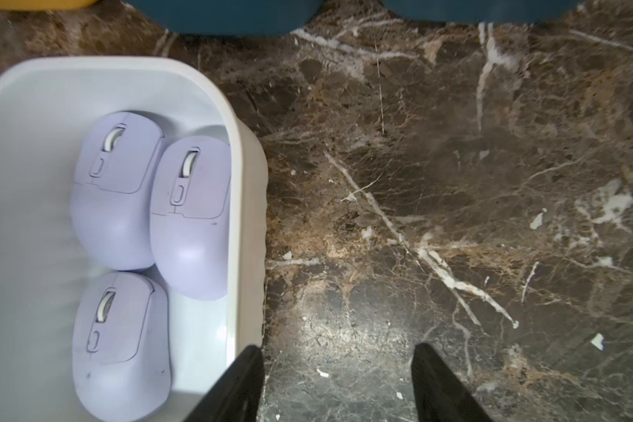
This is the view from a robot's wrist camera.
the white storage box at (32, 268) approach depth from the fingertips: 3 inches.
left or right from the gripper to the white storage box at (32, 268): Left.
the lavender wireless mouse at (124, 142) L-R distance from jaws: Left: 6 inches.
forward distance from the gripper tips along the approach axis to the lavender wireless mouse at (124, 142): 4 inches.
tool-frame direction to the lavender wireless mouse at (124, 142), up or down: Up.
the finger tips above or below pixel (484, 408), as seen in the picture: Above.
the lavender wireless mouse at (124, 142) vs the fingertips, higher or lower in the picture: Higher.
